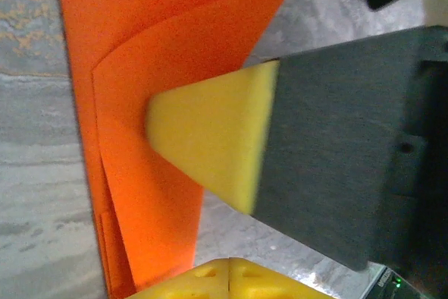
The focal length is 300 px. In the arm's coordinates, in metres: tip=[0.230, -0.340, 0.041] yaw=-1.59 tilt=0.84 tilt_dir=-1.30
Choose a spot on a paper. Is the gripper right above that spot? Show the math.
Paper: at (151, 209)
Spot straight below the gripper: (178, 248)
Offset right in the picture: about -0.010 m
Offset up in the picture: about 0.018 m
Picture right, in the arm's axes = (cos(yaw), sin(yaw)) = (cos(-1.59), sin(-1.59)) = (-0.019, -1.000)
Picture up, in the arm's axes = (-sin(yaw), cos(yaw)) = (1.000, -0.019)
Move = offset right * picture right + offset up * picture up = -0.010 * (-0.019, -1.000) + 0.018 * (1.000, -0.019) = (0.018, 0.010) m
Goal = tip + move = (0.230, -0.340) + (0.018, 0.010) = (0.248, -0.330) m
Distance to move = sqrt(0.018^2 + 0.010^2) = 0.021 m
Lined up (within 0.02 m)? 0.021 >= 0.02, so no
